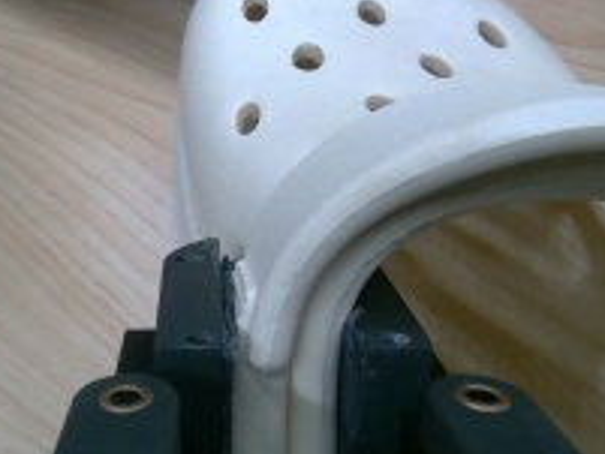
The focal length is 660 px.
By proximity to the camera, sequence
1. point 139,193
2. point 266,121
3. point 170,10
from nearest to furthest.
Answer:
point 266,121
point 139,193
point 170,10

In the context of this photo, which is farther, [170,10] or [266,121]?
[170,10]

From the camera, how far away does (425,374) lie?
77 mm

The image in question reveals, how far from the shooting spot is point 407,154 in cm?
7.9

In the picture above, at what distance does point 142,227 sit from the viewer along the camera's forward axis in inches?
8.59

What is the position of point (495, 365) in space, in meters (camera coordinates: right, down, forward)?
(0.048, 0.035, 0.172)

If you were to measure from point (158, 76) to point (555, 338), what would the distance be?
17.0 cm

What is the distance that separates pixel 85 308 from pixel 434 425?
0.520 feet

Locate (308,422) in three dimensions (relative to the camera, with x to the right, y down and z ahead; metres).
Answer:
(0.001, 0.025, 0.083)

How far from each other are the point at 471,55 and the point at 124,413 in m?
0.10

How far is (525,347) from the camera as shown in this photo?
0.568 feet

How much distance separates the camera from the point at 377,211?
3.12 inches

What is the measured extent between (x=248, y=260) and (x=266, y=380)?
1.6cm

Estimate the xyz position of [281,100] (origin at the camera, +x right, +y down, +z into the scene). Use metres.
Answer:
(-0.004, -0.021, 0.112)

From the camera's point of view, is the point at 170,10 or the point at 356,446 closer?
the point at 356,446

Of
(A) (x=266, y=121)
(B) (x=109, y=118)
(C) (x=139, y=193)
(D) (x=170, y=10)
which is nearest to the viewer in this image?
(A) (x=266, y=121)

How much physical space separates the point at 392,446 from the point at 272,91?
64 millimetres

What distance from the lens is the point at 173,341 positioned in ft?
0.25

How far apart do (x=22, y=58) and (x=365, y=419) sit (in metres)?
0.26

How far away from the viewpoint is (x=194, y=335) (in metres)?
0.08

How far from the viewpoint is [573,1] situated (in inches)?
9.56

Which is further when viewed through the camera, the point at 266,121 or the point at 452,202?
the point at 266,121

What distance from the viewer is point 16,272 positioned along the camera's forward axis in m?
0.22
